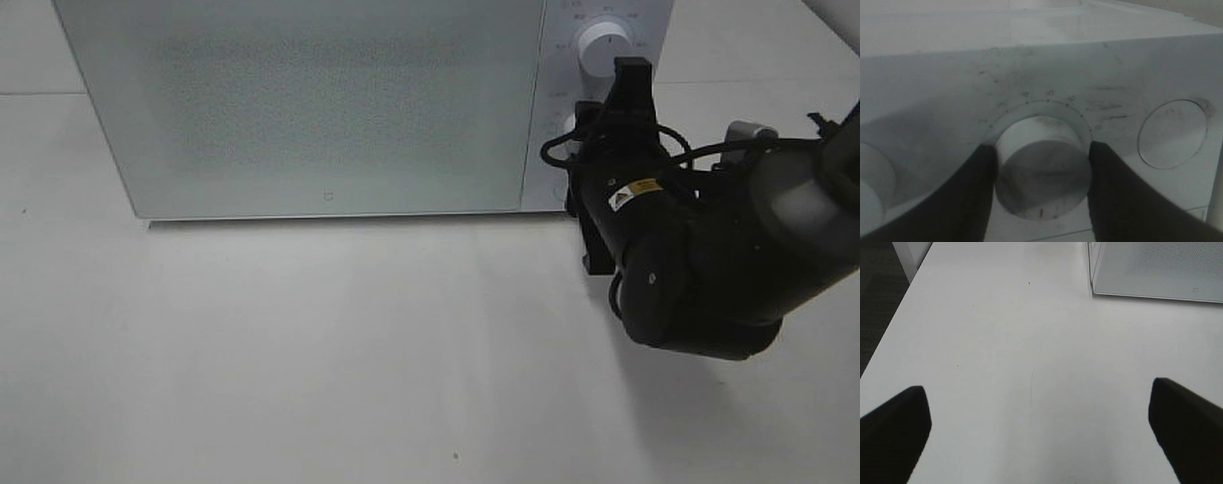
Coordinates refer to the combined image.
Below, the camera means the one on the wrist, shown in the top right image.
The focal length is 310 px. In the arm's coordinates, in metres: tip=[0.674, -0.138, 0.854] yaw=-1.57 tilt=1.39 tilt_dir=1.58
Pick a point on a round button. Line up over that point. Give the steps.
Round button: pixel (1173, 133)
Spot straight below the gripper: (1039, 166)
Offset right in the picture ≈ -0.009 m (as if seen from straight overhead; perspective puts the point's pixel right of the landing spot)
Offset up in the picture ≈ 0.003 m
Picture right, in the arm's axes = (cos(yaw), sin(yaw)) = (cos(-1.57), sin(-1.57)) = (0.001, -1.000)
Picture up, in the arm's axes = (-sin(yaw), cos(yaw)) = (1.000, 0.001)
Move = offset right × picture right + offset up × picture up = -0.009 × (0.001, -1.000) + 0.003 × (1.000, 0.001) = (0.003, 0.009) m
Goal = tip + move = (0.674, -0.138) + (0.003, 0.009) = (0.677, -0.129) m
Distance to move = √(0.003² + 0.009²) = 0.009 m
Already lined up (within 0.02 m)? 0.009 < 0.02, so yes
